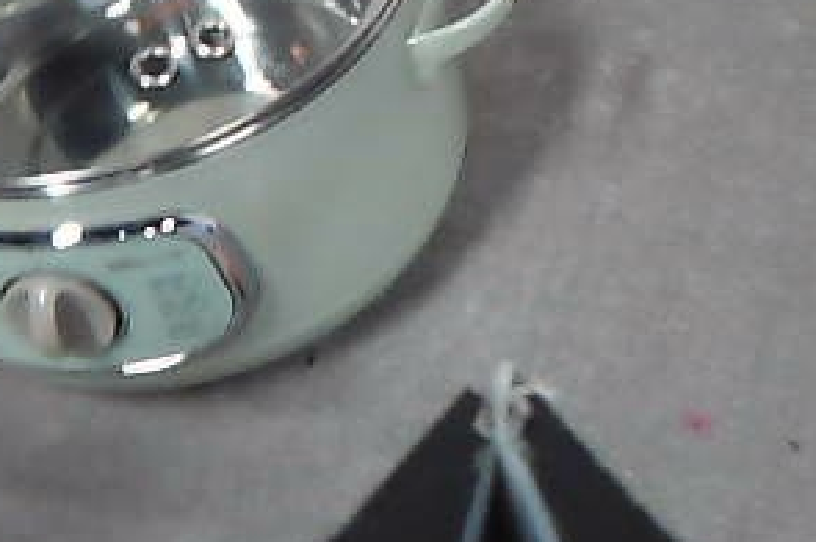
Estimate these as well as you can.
Input: Which would take less wrapping paper to cover completely, the knob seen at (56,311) or the pot seen at (123,76)?
A. the knob
B. the pot
Output: A. the knob
Input: If a slot were cut just big enough for the pot seen at (123,76) to pass through lying flat, could the knob also pass through it?
A. yes
B. no
Output: A. yes
Input: Splitting the photo down the middle, which half would be safe to throw away if the part of the pot seen at (123,76) is needed, right or left?
A. right
B. left
Output: A. right
Input: If the pot seen at (123,76) gets towed away from the middle of the image, which side goes first, left or right?
A. left
B. right
Output: A. left
